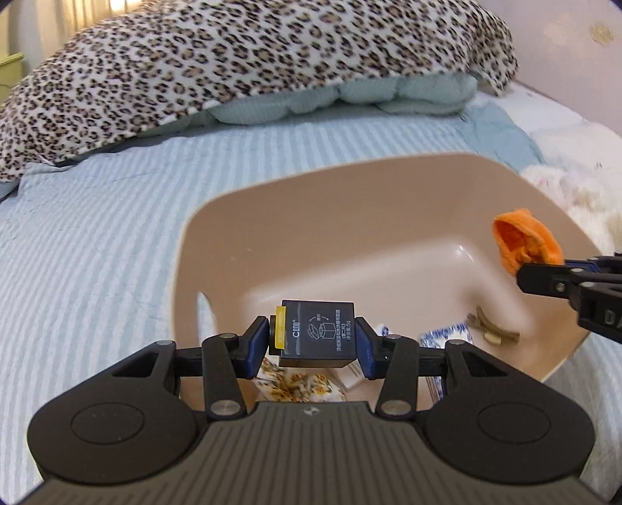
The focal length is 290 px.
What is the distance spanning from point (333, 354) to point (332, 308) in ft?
0.079

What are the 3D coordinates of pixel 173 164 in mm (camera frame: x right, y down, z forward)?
(-251, -161, 467)

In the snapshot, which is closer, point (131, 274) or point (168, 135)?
point (131, 274)

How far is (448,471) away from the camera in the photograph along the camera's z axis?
3.8 centimetres

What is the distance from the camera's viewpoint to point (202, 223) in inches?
7.83

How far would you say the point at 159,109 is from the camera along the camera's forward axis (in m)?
0.495

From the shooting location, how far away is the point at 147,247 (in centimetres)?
32.0

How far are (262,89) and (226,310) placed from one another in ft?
1.556

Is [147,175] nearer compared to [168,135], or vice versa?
[147,175]

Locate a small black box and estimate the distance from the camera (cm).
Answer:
(318, 333), 13.6 cm

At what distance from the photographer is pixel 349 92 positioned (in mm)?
602

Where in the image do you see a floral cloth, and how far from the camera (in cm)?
[295, 384], 19.9 cm

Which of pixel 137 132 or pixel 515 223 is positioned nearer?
pixel 515 223

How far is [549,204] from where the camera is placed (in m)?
0.191

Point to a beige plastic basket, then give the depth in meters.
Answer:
[311,202], 0.237 meters

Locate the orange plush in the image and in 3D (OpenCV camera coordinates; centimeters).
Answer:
(524, 242), at (13.4, -0.7, 14.7)

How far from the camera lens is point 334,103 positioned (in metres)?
0.671

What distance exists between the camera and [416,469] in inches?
1.58

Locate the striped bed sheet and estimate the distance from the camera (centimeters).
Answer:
(97,241), 32.7 centimeters

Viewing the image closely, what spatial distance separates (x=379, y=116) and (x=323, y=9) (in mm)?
287

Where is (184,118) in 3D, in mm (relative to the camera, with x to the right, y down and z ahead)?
(-273, -290, 531)

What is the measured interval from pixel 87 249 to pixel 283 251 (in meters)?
0.293
